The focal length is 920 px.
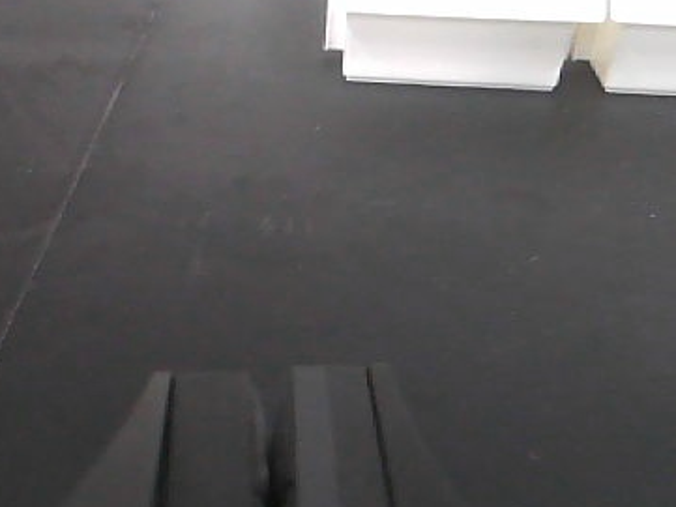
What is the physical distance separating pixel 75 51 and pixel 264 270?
26.4cm

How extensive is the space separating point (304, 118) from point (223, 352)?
0.20 metres

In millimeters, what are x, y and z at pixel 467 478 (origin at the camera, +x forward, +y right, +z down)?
(315, 42, 74)

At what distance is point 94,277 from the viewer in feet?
1.27

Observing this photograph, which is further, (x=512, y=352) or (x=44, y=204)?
(x=44, y=204)

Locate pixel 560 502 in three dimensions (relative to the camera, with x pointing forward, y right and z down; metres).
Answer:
(0.311, 0.071, 0.080)

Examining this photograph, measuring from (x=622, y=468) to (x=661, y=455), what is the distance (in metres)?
0.02

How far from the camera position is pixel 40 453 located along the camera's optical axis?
1.005 feet

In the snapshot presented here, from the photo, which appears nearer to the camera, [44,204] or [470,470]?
[470,470]

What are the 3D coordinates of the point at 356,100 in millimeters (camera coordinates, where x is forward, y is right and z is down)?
(543, 11, -91)

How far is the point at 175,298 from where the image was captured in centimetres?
38.0

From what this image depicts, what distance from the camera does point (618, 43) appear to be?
54.3 cm

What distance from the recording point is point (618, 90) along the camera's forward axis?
1.868 ft

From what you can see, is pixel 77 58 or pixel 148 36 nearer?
pixel 77 58

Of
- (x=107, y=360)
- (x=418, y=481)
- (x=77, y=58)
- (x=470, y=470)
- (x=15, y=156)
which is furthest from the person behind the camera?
(x=77, y=58)

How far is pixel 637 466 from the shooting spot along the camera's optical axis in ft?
1.07

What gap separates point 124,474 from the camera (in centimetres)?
9.1

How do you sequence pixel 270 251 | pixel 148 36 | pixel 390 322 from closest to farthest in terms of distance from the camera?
pixel 390 322, pixel 270 251, pixel 148 36

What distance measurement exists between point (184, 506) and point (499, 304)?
0.31m

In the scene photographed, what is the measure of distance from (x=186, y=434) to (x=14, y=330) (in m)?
0.28

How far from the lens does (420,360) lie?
36.1 centimetres

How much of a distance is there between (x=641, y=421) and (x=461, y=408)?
63 mm

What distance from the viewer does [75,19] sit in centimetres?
61.9
